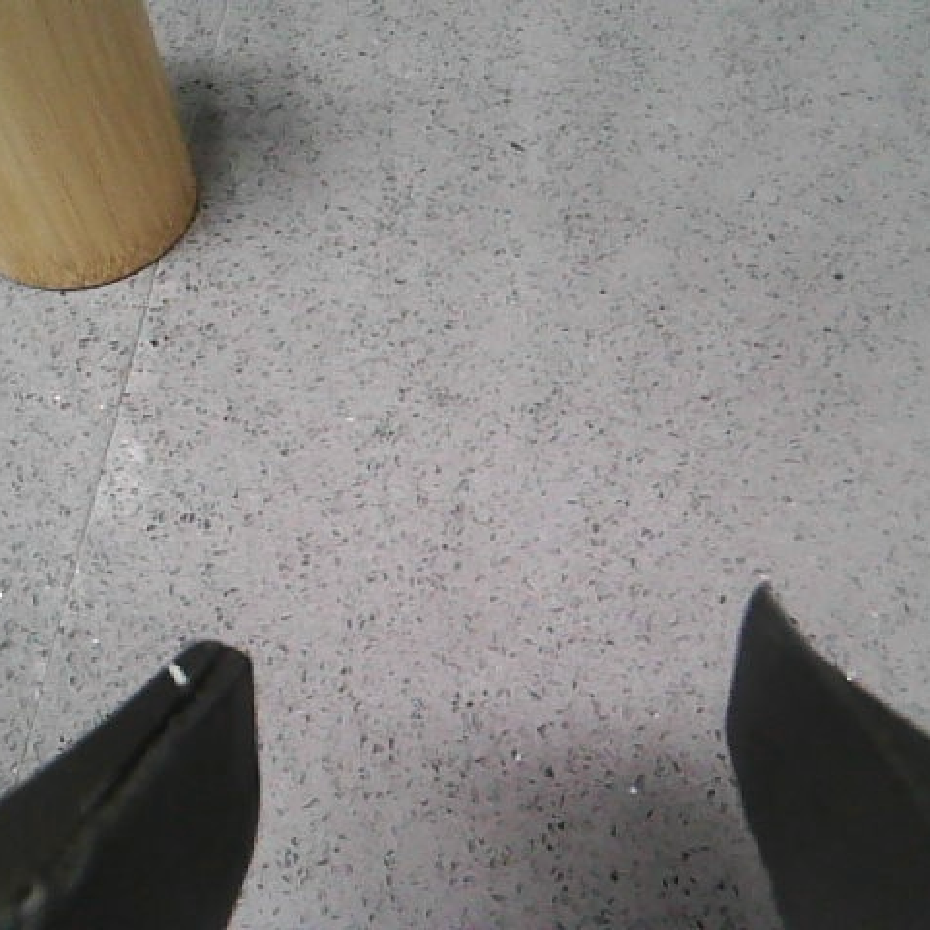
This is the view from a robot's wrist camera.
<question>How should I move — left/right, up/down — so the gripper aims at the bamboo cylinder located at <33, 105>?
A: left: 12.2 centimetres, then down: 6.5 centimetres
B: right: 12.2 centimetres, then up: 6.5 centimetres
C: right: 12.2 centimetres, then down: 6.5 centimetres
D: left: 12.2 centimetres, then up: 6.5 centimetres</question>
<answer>D</answer>
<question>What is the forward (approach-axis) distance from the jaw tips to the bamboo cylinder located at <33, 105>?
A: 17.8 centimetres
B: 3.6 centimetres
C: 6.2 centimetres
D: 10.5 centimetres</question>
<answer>A</answer>
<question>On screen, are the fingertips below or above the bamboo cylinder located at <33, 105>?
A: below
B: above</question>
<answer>A</answer>
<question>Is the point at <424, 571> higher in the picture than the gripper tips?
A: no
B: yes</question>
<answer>B</answer>
